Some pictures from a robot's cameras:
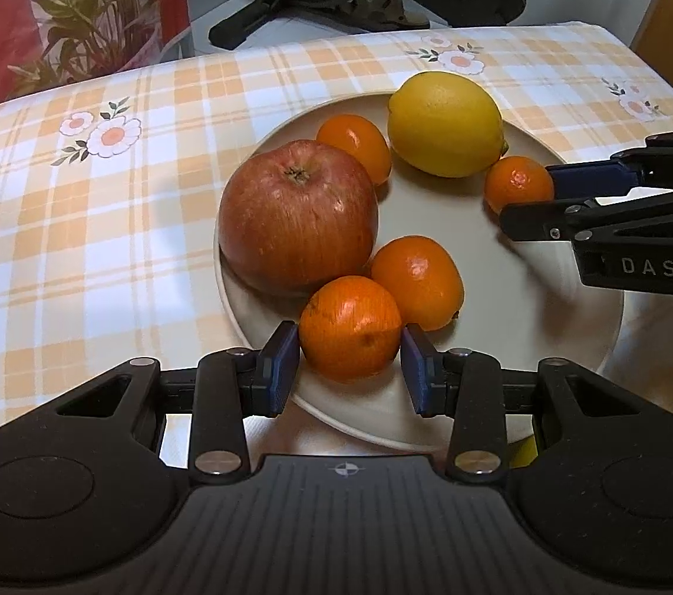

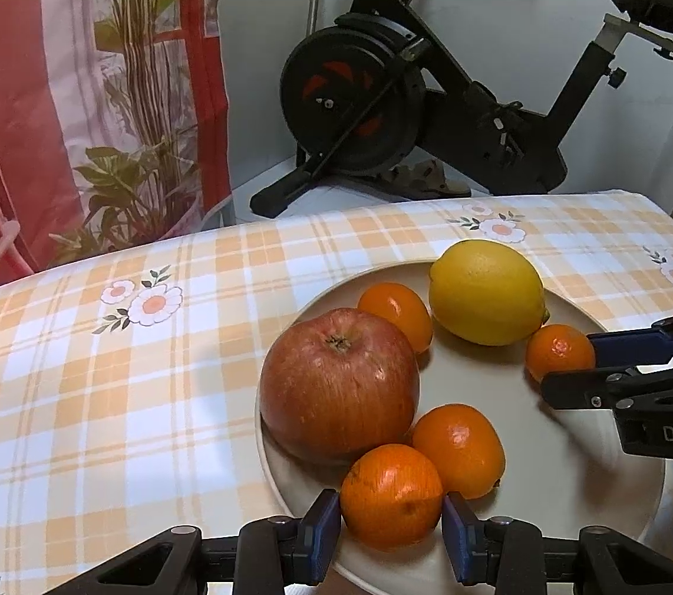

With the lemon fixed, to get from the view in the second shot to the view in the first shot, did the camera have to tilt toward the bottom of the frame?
Yes
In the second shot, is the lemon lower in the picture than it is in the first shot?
Yes
